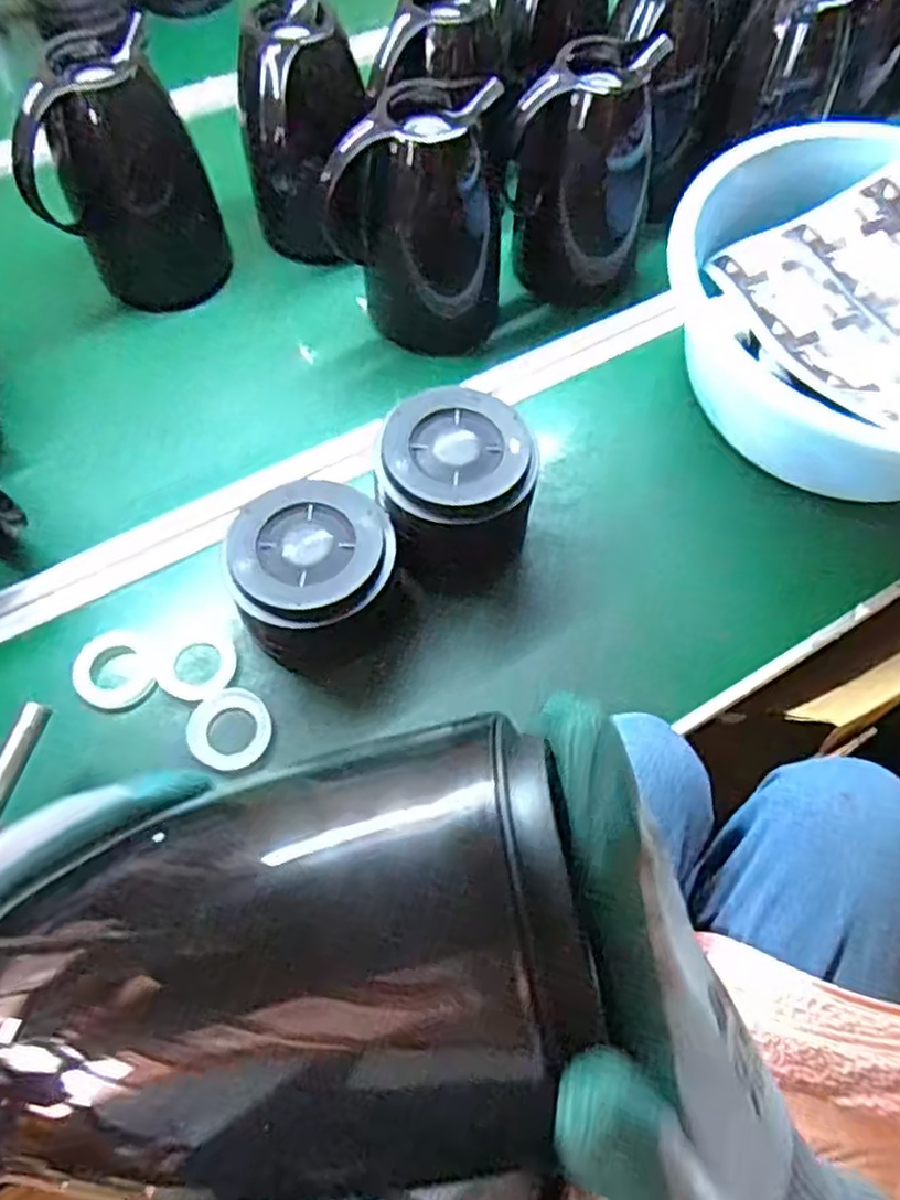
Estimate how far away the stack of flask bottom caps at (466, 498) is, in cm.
62.1
